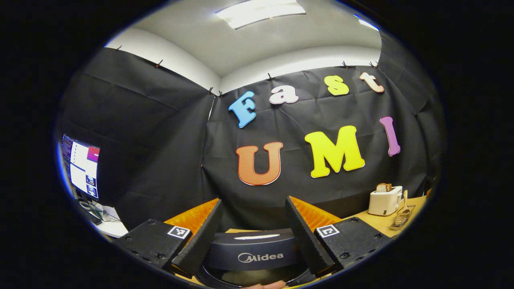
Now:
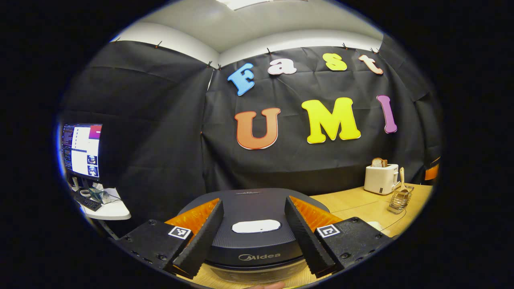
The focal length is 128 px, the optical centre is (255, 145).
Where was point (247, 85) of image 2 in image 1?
[248, 116]
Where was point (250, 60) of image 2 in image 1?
[251, 87]
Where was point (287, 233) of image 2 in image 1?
on the gripper
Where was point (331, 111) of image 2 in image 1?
[334, 142]
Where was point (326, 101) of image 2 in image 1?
[329, 132]
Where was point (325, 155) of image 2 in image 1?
[330, 187]
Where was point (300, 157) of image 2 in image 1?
[304, 192]
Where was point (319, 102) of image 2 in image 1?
[322, 134]
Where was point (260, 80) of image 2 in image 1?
[262, 110]
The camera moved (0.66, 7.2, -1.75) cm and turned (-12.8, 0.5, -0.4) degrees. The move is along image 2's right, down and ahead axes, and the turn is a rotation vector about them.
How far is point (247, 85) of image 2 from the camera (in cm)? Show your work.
In image 1: (248, 116)
Lens distortion: too large to triangulate
Estimated depth ~ 92.9 cm
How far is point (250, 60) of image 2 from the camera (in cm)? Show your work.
In image 1: (251, 87)
Lens distortion: too large to triangulate
Estimated depth ~ 95.3 cm
